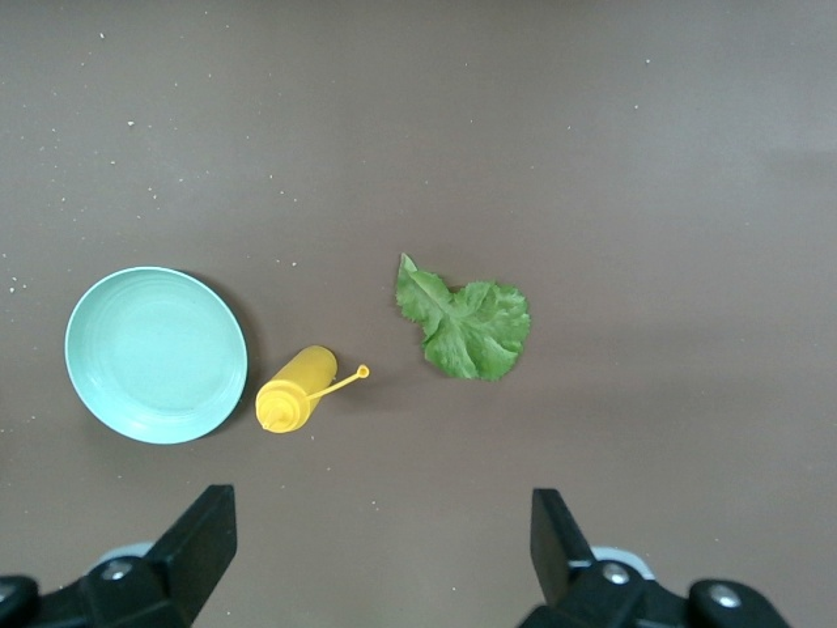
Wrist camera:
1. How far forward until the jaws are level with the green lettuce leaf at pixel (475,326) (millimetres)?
395 millimetres
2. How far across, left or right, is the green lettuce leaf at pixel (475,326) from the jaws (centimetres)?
right 7.3 centimetres
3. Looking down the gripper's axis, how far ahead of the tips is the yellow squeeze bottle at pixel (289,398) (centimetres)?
25.8 centimetres
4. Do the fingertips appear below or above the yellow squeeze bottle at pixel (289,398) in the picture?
below
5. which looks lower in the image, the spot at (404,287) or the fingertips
the fingertips
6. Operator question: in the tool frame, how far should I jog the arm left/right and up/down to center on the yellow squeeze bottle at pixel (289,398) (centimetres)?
left 9.7 centimetres and down 3.9 centimetres
